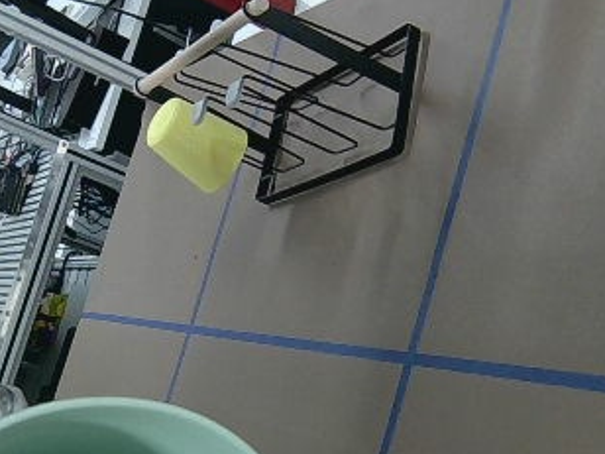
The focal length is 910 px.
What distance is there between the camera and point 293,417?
826mm

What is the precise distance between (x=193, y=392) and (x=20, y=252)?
43.87 inches

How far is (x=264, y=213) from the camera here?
101.3 centimetres

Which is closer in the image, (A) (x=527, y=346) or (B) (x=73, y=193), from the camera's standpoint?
(A) (x=527, y=346)

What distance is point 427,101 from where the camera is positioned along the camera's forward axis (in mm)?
836

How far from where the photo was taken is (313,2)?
134.5 centimetres

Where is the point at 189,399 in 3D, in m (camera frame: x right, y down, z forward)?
(-0.126, 0.194, 1.002)

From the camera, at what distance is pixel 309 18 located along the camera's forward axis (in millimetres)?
1096

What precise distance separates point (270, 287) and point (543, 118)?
0.35 m

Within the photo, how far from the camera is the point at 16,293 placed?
1.93 metres

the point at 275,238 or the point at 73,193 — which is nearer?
the point at 275,238

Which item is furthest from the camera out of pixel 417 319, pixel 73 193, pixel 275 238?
pixel 73 193

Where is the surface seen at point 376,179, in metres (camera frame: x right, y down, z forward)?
(0.067, -0.043, 0.858)

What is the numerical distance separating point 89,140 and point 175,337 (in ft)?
3.46

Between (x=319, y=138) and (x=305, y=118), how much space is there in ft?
0.10

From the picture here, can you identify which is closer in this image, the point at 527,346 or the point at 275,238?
the point at 527,346

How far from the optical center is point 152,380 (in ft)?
3.62

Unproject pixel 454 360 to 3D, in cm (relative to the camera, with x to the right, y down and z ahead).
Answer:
(11.2, 10.0, 68.7)

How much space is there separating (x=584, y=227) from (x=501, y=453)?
0.526 ft

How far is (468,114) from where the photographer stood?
782 mm

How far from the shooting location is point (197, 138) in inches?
35.57

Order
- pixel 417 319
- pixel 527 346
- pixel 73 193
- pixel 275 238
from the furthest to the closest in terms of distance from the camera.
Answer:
pixel 73 193 → pixel 275 238 → pixel 417 319 → pixel 527 346

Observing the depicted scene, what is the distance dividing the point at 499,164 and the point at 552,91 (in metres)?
0.06
